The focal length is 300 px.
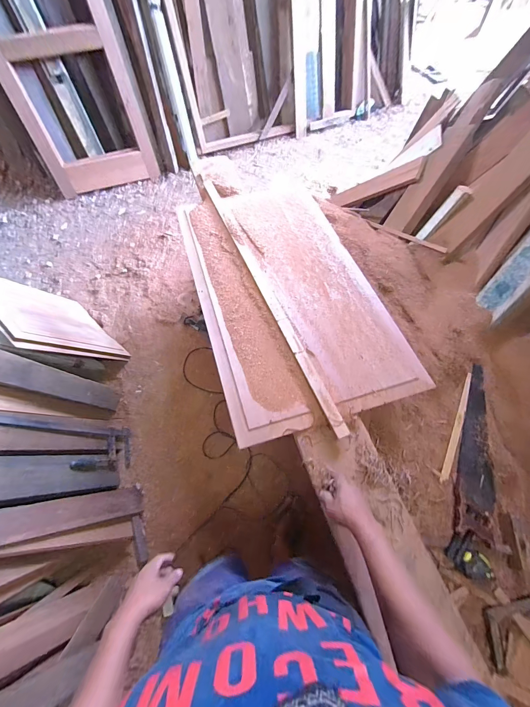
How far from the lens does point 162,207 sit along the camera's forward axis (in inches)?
96.86

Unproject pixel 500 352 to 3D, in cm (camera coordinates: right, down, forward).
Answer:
(88.2, -0.3, 111.3)

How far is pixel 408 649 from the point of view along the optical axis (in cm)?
41.5

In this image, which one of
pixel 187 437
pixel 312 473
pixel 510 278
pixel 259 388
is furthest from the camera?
pixel 187 437

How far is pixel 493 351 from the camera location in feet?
3.687

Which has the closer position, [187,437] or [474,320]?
[474,320]

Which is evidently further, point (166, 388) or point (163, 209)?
point (163, 209)

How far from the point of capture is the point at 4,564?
98.9cm

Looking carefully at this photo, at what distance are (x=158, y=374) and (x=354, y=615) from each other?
1.449 meters

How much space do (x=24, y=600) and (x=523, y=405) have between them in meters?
2.062

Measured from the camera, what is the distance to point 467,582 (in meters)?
0.813

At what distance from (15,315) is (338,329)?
1.453 metres

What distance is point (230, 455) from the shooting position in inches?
58.34

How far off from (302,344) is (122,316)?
4.645ft

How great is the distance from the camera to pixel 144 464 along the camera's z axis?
5.054ft

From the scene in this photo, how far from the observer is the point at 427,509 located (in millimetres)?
877

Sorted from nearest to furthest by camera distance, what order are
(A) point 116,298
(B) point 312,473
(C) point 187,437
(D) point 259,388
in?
(B) point 312,473
(D) point 259,388
(C) point 187,437
(A) point 116,298

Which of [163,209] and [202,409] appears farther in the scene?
[163,209]

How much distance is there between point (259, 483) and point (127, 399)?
0.852 metres

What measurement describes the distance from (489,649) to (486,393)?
28.57 inches

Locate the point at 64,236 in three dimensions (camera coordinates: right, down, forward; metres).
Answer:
(-1.566, -0.913, 2.326)

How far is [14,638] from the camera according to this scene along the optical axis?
0.959m

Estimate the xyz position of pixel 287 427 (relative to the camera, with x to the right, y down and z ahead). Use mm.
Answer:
(63, 207, 829)
